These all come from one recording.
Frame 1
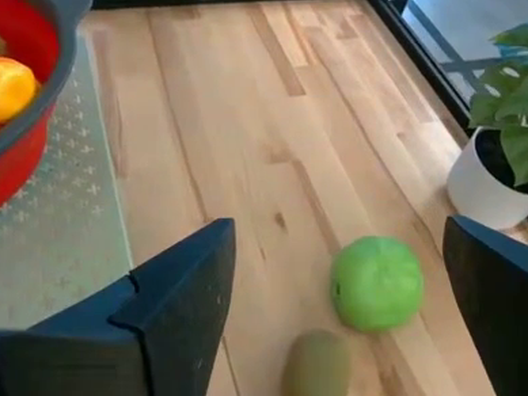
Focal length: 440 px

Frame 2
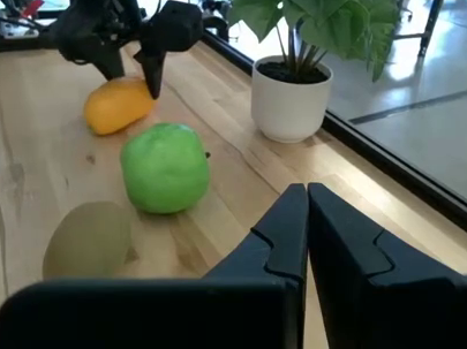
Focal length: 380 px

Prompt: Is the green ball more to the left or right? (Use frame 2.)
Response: Left.

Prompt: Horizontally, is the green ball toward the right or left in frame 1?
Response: Right.

